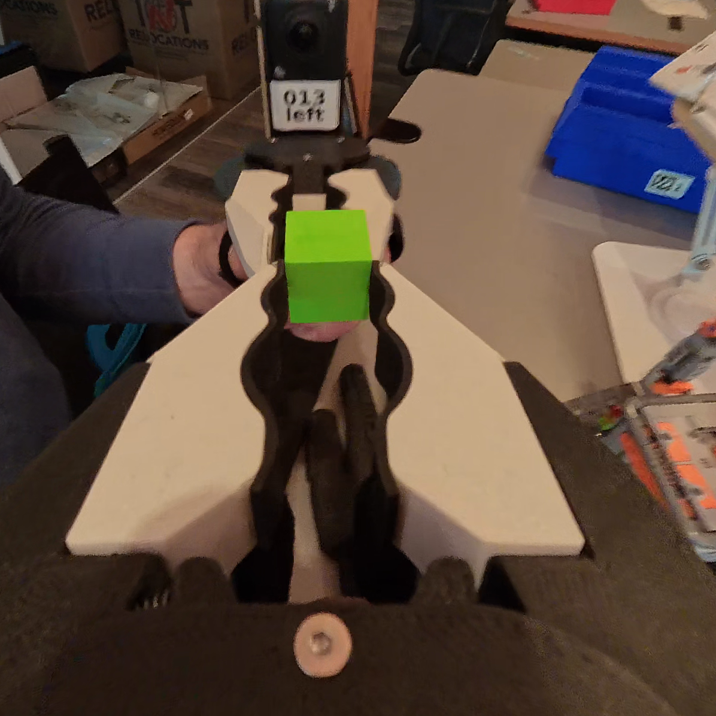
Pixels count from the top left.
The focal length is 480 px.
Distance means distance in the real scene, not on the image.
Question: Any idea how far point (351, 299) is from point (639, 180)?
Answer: roughly 63.0 cm

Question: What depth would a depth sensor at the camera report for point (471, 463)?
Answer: roughly 7.7 cm

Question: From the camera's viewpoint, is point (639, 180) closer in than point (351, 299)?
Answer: no

